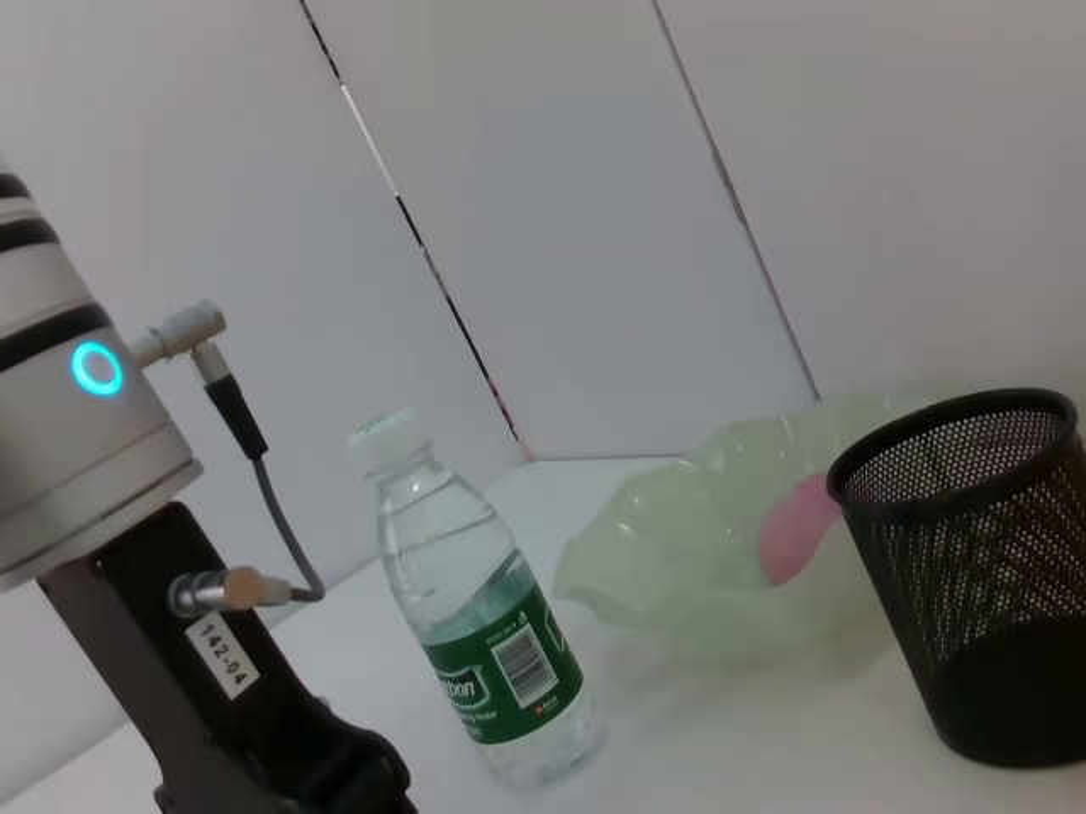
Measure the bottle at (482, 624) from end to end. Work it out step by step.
Physical size ≈ 17.7 cm
Edges: (378, 420), (560, 775)
Apparent size = √((560 − 378)² + (775 − 420)²) = 399 px
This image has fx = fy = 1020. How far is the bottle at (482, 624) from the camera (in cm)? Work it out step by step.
Depth = focal length × physical size / apparent size = 1020 × 17.7 / 399 = 45.2 cm
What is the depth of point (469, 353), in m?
0.98
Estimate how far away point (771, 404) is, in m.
0.70
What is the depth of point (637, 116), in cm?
66.4
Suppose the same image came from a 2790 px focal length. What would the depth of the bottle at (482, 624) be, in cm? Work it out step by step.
Depth = focal length × physical size / apparent size = 2790 × 17.7 / 399 = 123.8 cm
